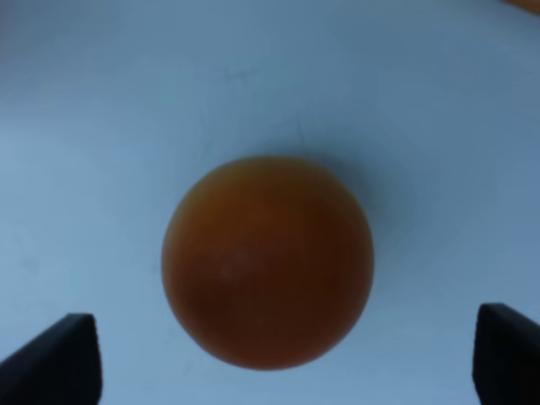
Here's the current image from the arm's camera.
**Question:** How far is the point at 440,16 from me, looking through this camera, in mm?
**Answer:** 181 mm

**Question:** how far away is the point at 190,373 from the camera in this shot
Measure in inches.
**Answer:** 7.9 in

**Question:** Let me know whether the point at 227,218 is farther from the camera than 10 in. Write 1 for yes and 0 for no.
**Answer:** 0

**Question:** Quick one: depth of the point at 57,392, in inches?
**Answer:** 3.9 in

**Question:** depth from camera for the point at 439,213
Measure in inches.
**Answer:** 7.5 in

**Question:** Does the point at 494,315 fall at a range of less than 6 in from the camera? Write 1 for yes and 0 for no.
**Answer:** 1

